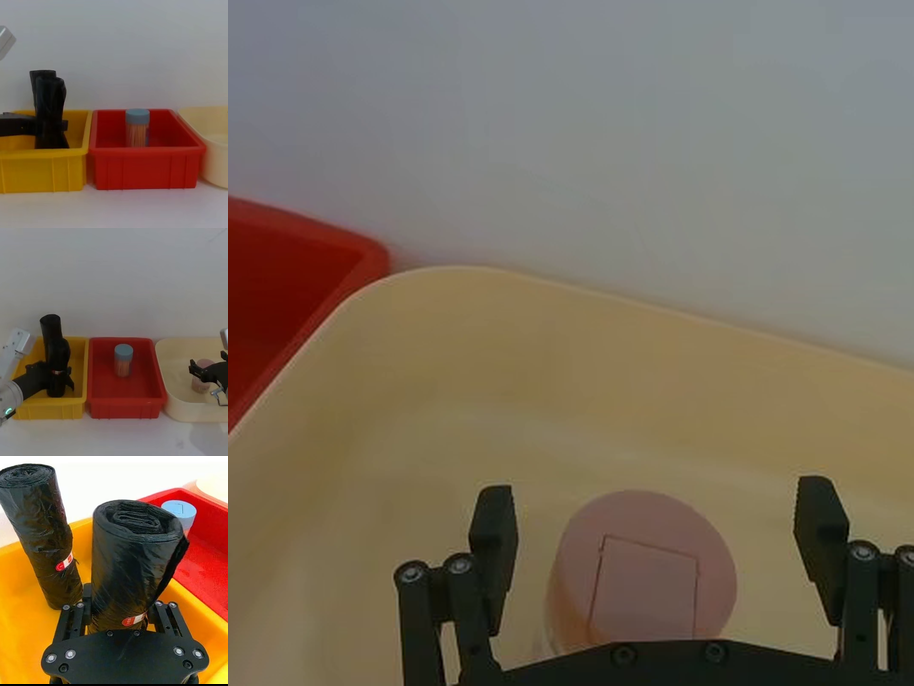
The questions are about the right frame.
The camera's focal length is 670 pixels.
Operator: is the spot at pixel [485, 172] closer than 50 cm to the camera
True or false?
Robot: true
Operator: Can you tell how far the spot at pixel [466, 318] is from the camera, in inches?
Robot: 10.8 in
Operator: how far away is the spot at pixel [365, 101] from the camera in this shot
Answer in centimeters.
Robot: 25.7 cm
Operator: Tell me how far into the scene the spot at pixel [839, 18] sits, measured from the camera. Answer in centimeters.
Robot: 19.5 cm
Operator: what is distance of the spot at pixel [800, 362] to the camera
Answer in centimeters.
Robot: 25.9 cm
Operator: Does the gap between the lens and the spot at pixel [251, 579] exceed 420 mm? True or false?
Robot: false
